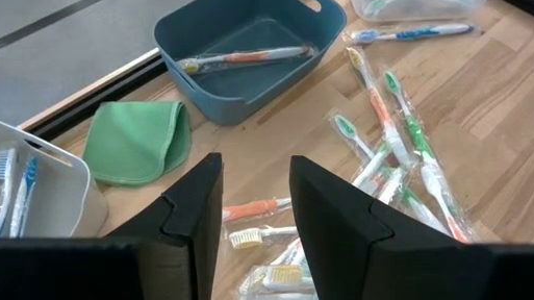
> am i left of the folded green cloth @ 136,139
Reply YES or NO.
NO
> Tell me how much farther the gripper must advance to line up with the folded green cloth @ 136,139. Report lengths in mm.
Approximately 243mm
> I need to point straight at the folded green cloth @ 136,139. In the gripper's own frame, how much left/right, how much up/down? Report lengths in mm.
Left 107mm, down 96mm
